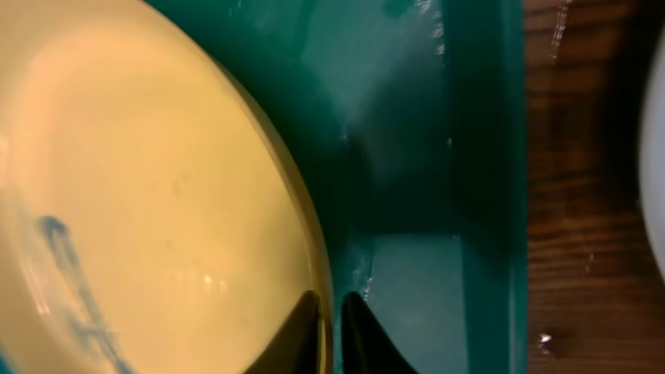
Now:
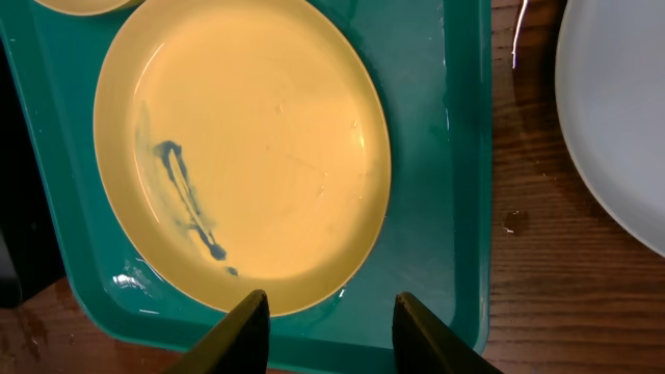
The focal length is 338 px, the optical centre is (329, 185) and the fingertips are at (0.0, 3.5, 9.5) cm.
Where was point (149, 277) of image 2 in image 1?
out of view
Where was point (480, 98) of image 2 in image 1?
[510, 195]
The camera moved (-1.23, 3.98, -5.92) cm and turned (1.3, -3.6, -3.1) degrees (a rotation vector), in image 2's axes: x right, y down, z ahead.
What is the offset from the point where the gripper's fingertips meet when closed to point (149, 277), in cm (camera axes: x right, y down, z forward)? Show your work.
Same point in image 1: out of view, so can't triangulate
Depth ≈ 25.2 cm
Right of the camera ≈ -13.6 cm
Down from the camera ≈ 6.9 cm
From the fingertips = (right, down, depth) - fingertips = (-13.6, 6.9, 25.2) - (0.0, 3.5, 9.5) = (-13.6, 3.4, 15.7) cm
Is that point where the fingertips would close? no
